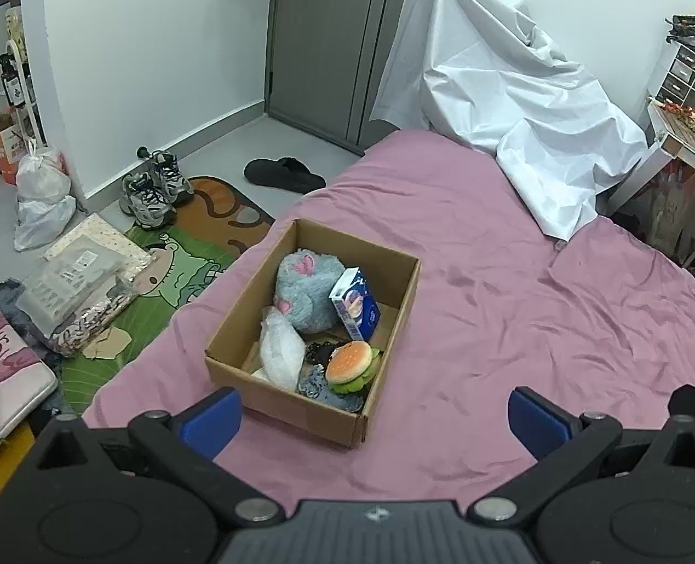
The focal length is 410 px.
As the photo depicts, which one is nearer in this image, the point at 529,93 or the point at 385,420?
the point at 385,420

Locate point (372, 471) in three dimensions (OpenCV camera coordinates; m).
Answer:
(0.022, 0.187, 0.372)

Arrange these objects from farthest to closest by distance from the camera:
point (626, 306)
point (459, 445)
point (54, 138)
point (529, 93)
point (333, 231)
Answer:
point (54, 138) → point (529, 93) → point (626, 306) → point (333, 231) → point (459, 445)

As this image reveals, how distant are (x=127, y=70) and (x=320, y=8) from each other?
715mm

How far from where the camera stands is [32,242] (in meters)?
1.022

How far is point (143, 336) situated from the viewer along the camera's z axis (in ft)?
3.015

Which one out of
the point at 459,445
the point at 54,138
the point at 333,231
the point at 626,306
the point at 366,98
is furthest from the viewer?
the point at 366,98

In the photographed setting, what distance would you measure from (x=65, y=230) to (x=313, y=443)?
1.198 meters

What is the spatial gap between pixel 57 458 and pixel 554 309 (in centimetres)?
57.2

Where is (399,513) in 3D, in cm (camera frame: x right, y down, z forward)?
(0.8, 3.7, 5.7)

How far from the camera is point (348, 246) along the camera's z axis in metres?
0.455

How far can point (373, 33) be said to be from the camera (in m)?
1.210

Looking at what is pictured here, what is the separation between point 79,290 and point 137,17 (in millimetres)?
821

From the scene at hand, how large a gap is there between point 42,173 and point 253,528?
1353mm

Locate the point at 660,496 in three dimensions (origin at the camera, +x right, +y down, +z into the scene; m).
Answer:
(0.054, 0.038, 0.048)

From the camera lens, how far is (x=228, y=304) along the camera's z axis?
47.0 centimetres

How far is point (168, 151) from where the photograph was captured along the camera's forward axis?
1220mm

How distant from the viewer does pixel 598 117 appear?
0.714 metres

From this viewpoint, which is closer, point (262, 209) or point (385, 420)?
point (385, 420)

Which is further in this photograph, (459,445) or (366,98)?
(366,98)

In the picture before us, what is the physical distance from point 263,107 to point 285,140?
0.836 feet

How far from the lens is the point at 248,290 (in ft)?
1.289

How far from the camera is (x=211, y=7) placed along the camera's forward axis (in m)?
1.127
